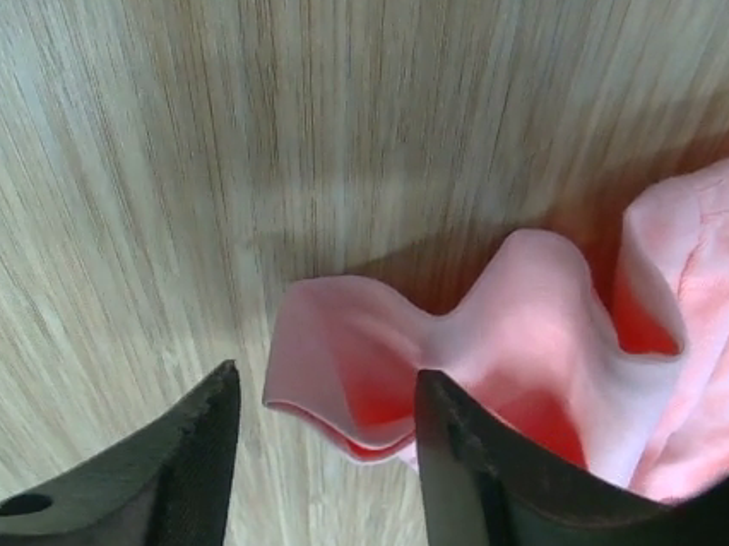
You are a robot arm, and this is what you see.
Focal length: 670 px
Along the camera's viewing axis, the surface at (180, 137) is 11.5 cm out.
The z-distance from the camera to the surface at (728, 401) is 20.7 cm.
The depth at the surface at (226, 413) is 13.5 cm.
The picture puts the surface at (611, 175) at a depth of 13.7 cm.
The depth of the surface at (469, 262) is 15.0 cm.
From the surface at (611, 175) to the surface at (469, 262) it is 3.4 cm.
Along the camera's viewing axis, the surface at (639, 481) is 23.8 cm out.
